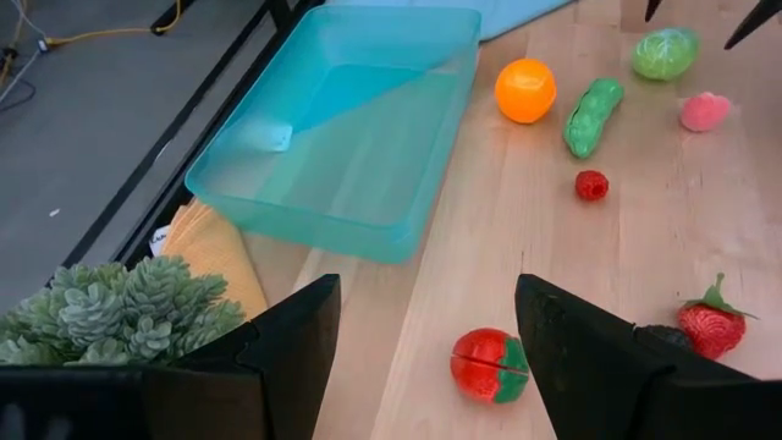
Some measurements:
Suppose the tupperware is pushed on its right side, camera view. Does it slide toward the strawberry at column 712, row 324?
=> no
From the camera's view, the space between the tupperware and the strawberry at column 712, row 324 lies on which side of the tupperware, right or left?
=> right
